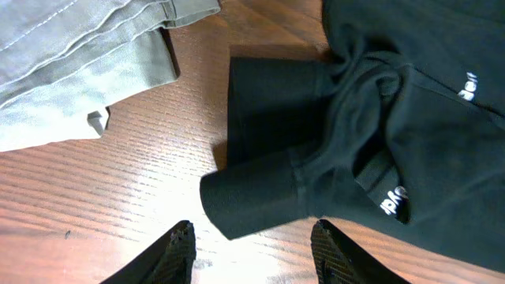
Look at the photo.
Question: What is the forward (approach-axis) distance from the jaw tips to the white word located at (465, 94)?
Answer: The white word located at (465, 94) is 0.129 m ahead.

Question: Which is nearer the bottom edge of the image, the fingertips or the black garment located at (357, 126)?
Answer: The fingertips are nearer the bottom of the image than the black garment located at (357, 126).

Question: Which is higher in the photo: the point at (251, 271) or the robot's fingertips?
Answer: In the photo, the robot's fingertips appear higher than the point at (251, 271).

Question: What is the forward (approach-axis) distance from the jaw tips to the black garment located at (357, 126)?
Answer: The black garment located at (357, 126) is 0.103 m ahead.

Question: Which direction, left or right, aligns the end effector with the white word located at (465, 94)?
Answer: Right, as far as I can tell.

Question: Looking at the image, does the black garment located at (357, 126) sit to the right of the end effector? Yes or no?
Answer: Yes.

